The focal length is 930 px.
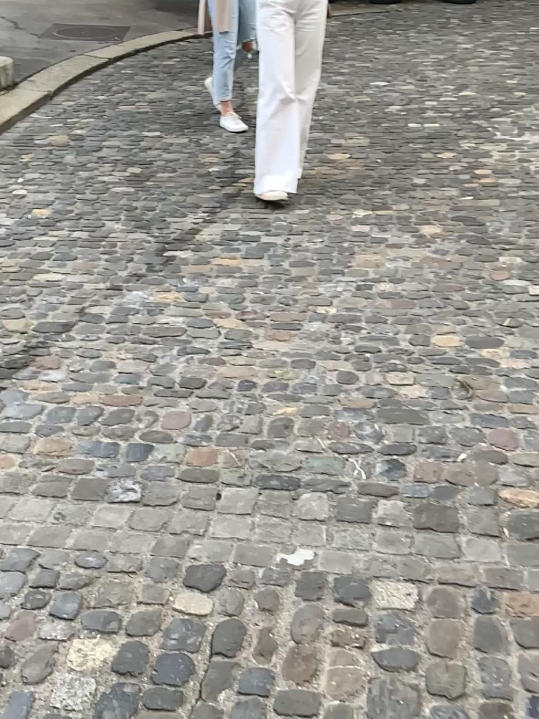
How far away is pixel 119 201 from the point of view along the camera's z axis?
4.82m

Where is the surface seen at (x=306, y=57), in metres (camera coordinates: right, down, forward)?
(0.18, -1.52, 4.69)

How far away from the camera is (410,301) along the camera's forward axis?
366 centimetres

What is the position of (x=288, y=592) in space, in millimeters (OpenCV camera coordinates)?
(45, 554, 2195)

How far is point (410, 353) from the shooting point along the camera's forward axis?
10.7 feet

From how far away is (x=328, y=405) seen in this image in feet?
9.67

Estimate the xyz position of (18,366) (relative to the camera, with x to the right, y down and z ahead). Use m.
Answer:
(-0.88, 0.02, 3.22)

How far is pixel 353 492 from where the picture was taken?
2.55 metres

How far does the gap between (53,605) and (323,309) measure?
1.80 m

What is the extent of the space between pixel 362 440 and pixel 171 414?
61cm

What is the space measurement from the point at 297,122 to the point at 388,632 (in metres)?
3.23

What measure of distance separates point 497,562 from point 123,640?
93cm

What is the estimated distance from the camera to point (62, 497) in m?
2.53

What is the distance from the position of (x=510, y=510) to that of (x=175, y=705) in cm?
107

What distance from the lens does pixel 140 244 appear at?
4.27 metres

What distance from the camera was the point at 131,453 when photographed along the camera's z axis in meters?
2.72

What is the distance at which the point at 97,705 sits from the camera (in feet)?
6.12
